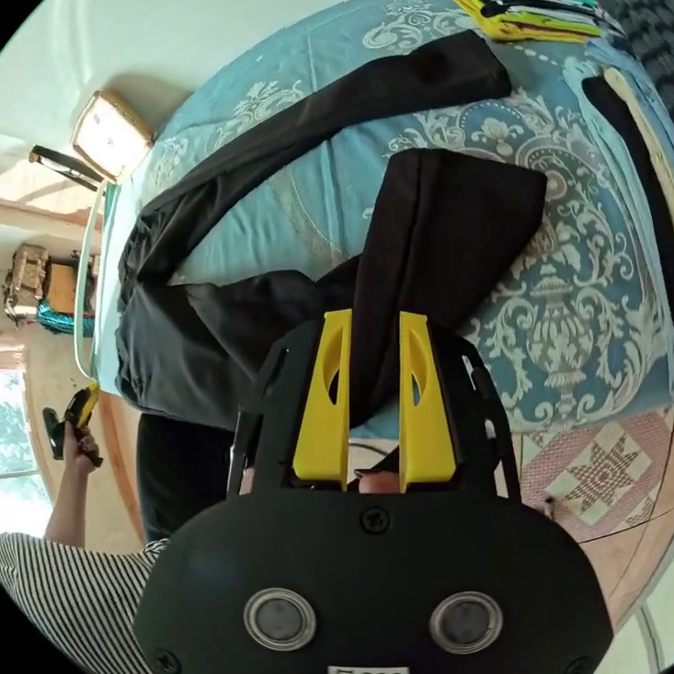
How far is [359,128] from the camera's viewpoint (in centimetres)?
28.5

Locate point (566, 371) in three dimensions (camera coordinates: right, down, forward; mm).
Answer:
(212, 36, 178)

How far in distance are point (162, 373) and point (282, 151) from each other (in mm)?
482

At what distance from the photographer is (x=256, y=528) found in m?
0.05

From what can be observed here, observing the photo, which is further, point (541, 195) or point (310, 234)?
point (310, 234)

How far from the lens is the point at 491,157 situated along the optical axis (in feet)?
0.68

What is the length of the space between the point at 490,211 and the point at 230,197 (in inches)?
16.07

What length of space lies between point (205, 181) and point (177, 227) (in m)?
0.11

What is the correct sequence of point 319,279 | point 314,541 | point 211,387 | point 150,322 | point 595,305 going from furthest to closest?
point 150,322
point 211,387
point 319,279
point 595,305
point 314,541

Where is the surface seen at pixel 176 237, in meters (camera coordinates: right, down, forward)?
(-0.328, -0.190, 0.445)

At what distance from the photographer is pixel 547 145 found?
173mm

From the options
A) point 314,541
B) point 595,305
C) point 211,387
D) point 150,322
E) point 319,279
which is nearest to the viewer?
point 314,541

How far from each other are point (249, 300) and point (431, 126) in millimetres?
324

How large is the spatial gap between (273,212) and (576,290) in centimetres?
39.6

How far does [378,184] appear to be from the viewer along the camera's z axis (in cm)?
27.2

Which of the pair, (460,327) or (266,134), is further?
(266,134)

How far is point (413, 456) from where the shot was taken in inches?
2.48

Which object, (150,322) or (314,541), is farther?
(150,322)

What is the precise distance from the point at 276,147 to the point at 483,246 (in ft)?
1.13

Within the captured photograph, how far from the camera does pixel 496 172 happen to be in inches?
7.75

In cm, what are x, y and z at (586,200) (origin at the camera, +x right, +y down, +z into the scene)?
(25.5, -14.2, 16.1)

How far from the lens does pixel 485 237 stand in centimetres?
20.2

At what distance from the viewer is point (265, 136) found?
1.127 feet
